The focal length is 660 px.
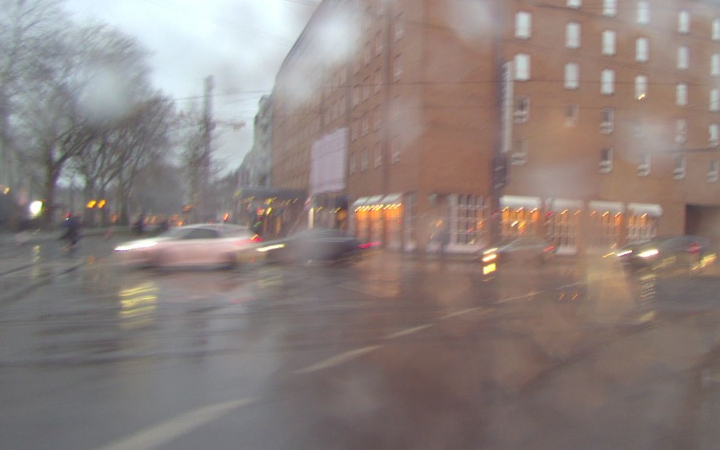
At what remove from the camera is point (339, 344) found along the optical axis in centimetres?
769

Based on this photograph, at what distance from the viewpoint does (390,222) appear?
47283mm

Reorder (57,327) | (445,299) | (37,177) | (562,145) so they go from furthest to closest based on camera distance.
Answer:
(37,177) → (562,145) → (445,299) → (57,327)

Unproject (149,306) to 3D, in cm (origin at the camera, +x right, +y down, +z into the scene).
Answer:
(-330, 124, 1066)

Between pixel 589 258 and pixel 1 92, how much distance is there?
147ft

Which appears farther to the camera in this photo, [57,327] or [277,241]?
[277,241]

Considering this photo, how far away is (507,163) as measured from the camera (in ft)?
143

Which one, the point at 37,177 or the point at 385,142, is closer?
the point at 385,142

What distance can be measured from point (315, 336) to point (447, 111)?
35.2 meters

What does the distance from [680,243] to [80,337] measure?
22134 millimetres

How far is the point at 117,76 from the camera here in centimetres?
5965

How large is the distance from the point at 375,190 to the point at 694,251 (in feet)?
91.4

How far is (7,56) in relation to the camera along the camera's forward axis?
5011cm

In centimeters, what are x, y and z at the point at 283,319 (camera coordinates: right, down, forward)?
(-109, 132, 967)

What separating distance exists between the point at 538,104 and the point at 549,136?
7.57 feet

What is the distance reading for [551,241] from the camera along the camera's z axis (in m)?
43.1

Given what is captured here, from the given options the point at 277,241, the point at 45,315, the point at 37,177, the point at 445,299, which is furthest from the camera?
the point at 37,177

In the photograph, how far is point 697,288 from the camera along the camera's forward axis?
23.4 m

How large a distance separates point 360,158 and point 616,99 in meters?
20.4

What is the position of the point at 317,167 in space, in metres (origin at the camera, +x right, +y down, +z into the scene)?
(-3.06, -4.20, 49.68)

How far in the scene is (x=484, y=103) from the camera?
43.1 metres

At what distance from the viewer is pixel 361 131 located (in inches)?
2134
